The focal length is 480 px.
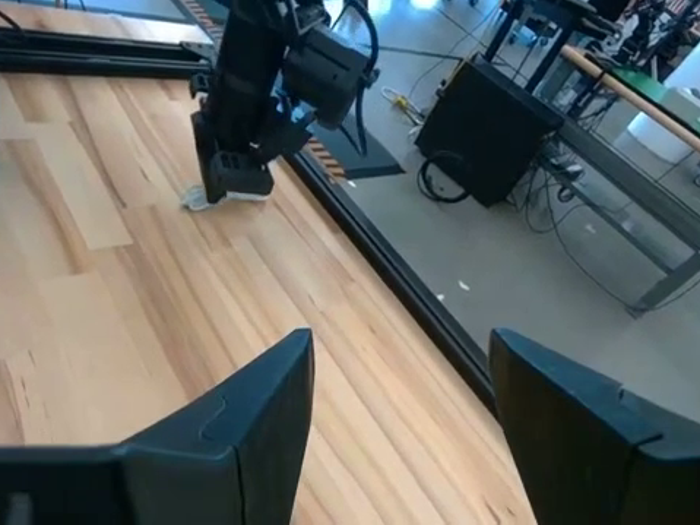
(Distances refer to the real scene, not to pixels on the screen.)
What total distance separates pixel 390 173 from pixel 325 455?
2142 mm

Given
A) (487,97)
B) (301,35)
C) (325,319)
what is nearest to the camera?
(301,35)

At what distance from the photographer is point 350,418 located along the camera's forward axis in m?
0.443

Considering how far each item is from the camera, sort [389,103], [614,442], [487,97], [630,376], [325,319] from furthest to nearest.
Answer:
[389,103] > [487,97] > [630,376] > [325,319] > [614,442]

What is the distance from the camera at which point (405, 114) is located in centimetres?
300.2

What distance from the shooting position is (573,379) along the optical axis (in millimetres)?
77

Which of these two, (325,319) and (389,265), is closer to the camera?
(325,319)

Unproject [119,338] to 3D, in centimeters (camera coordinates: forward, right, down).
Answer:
(41.0, -19.8, 6.5)

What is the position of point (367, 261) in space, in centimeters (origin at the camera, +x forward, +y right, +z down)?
(60.7, 2.3, -0.2)

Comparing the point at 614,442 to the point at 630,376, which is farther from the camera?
the point at 630,376

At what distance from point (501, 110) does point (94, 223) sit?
2218 mm

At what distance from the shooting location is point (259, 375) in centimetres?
7.9

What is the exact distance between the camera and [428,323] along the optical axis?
559 millimetres

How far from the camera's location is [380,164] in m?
2.464

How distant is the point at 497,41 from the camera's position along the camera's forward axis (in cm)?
303.8

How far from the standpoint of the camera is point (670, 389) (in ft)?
6.937

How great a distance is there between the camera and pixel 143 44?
0.719 meters

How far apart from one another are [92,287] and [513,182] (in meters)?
2.327

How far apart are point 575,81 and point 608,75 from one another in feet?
1.272

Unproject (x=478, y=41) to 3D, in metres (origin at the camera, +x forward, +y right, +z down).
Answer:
(4.229, 1.164, -1.991)

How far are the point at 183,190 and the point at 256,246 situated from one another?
112 mm

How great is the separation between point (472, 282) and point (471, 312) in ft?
0.587

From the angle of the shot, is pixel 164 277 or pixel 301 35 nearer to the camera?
pixel 301 35
